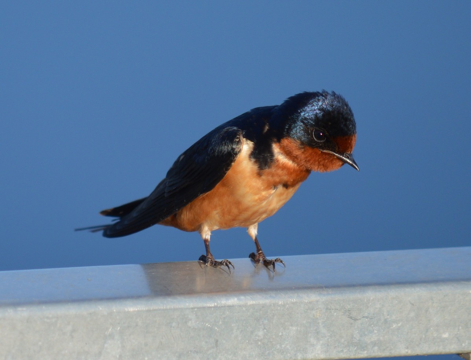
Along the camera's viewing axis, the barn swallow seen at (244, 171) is 38 centimeters out.
